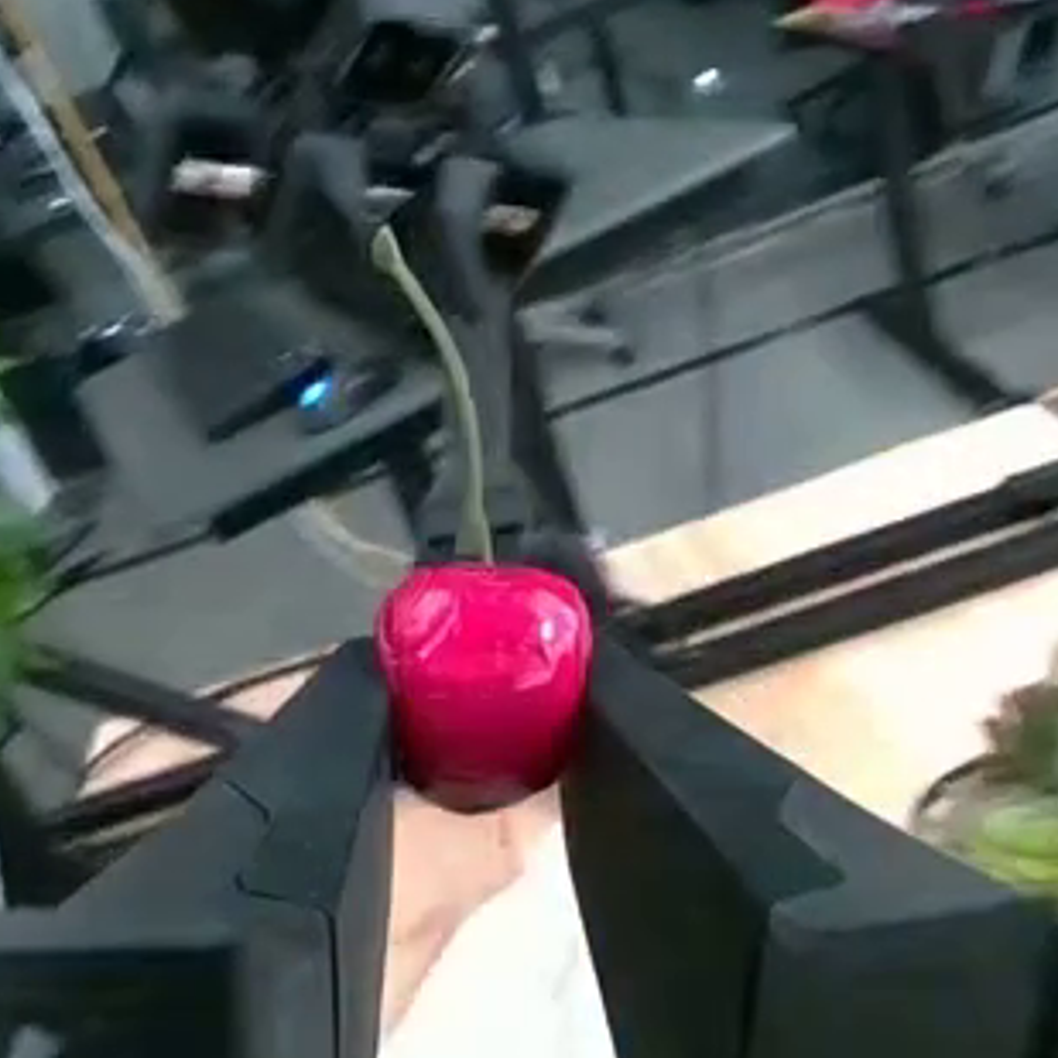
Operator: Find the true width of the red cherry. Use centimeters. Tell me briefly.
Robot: Just about 1.6 centimeters.
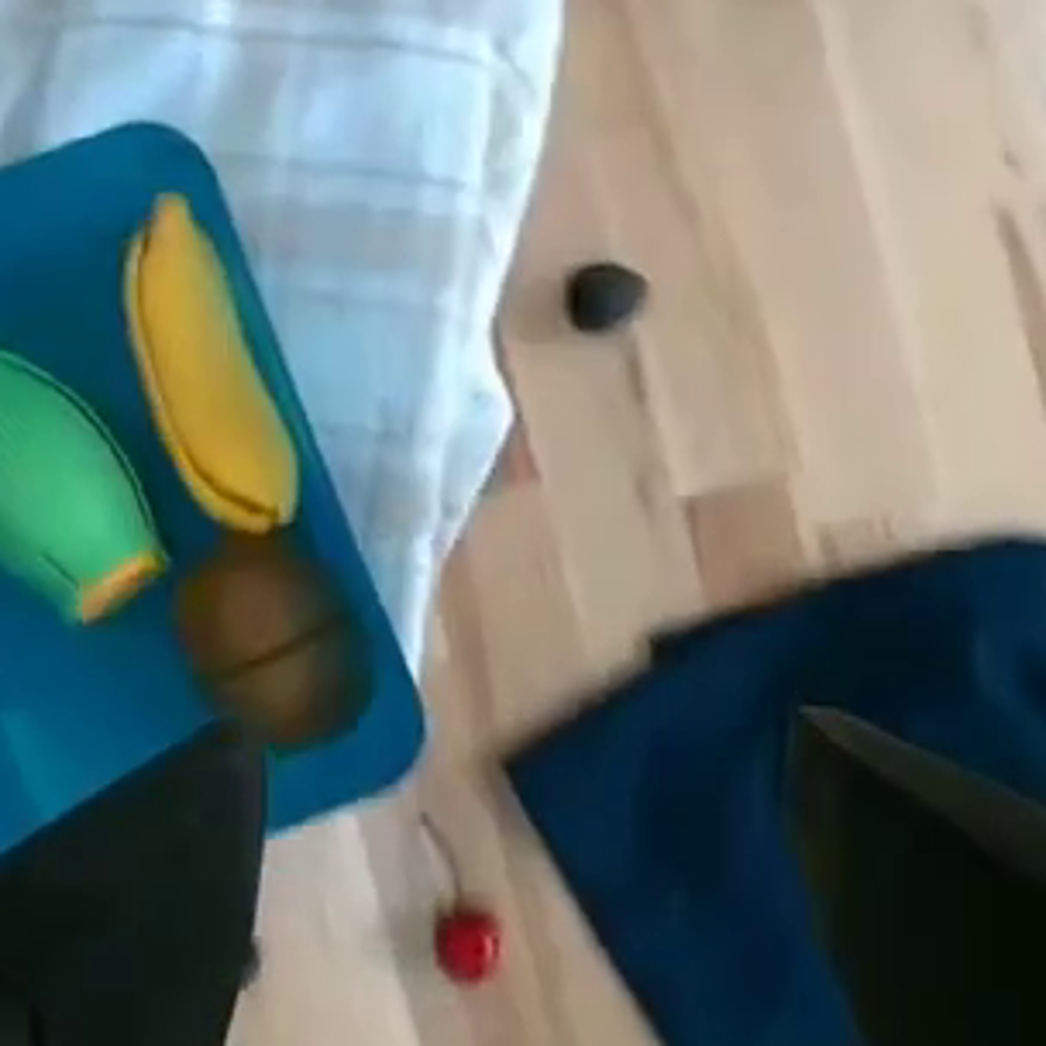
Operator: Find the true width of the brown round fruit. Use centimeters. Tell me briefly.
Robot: Just about 4.6 centimeters.
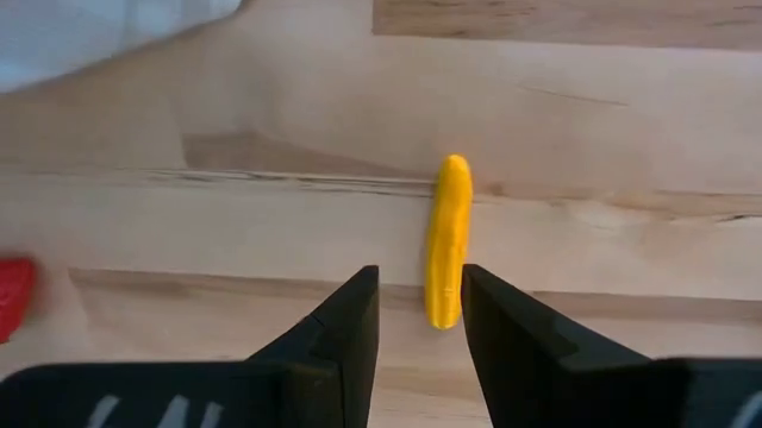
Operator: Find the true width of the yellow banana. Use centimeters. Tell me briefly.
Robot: Just about 1.3 centimeters.
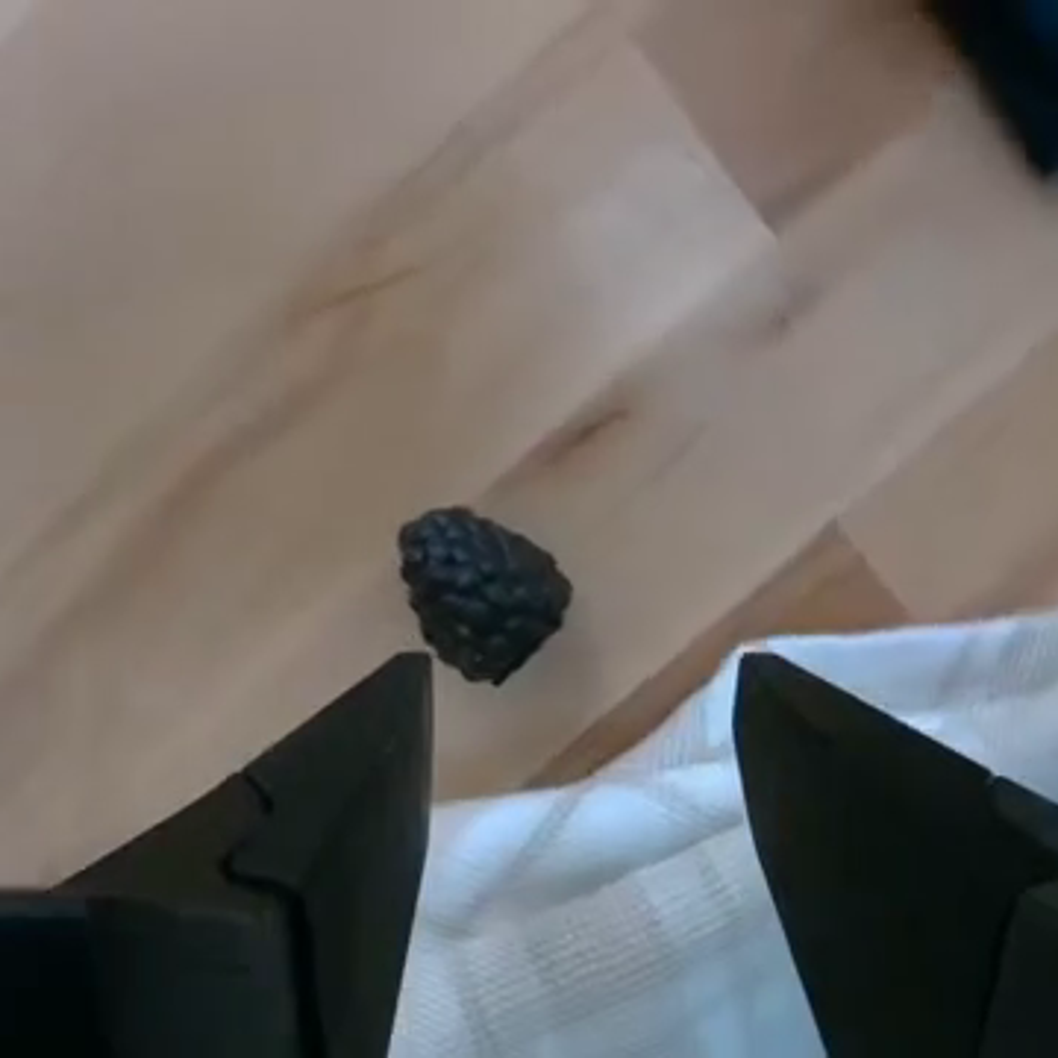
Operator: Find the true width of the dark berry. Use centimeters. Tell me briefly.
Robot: Just about 2.7 centimeters.
